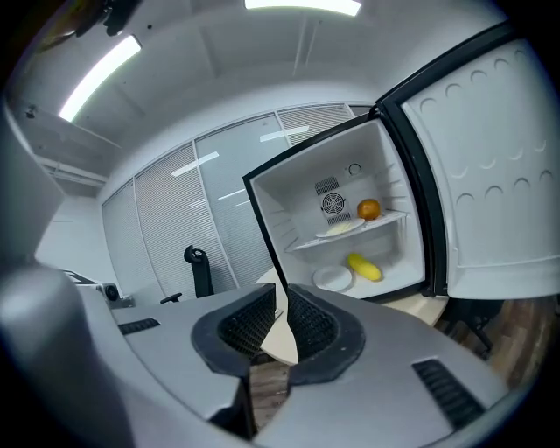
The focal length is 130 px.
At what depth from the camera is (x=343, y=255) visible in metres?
0.479

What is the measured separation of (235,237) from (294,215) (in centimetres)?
95.8

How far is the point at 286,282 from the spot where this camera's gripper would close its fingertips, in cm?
29.6

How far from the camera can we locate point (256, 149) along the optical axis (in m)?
1.353

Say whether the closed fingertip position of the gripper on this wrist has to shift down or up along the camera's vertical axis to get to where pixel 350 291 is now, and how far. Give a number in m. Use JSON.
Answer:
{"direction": "down", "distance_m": 0.147}

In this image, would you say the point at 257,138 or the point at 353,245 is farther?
the point at 257,138

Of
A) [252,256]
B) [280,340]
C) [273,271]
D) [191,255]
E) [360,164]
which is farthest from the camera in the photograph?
[252,256]

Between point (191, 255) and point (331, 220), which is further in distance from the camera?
point (191, 255)

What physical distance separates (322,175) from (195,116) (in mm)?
1968

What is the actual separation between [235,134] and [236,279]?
164.8 cm

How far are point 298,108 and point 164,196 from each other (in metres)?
1.997

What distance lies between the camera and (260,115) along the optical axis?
135.4 cm

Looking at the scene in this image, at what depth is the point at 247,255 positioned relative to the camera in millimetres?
1328

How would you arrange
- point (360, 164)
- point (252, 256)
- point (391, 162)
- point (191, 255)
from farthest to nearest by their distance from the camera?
point (252, 256), point (191, 255), point (360, 164), point (391, 162)

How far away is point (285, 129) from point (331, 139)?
4.710ft

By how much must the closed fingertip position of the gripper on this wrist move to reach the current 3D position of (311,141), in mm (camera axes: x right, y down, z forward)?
(78, -247, 178)

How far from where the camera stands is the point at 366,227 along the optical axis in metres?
0.303

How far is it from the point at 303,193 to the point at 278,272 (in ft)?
1.033

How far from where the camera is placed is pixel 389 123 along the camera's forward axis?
18.9cm

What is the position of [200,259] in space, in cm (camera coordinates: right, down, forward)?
(-71.1, 32.9, 104.5)

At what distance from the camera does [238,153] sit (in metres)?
1.337

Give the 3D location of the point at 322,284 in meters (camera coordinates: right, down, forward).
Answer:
(0.135, 0.205, 0.400)

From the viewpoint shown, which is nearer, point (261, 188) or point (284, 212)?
point (261, 188)

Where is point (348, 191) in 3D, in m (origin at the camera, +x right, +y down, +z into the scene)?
(0.249, -0.115, 0.451)

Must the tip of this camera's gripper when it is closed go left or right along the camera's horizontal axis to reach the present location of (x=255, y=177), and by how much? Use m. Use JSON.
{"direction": "left", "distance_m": 0.065}

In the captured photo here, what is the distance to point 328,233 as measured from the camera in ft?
1.204

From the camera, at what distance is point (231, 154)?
4.370ft
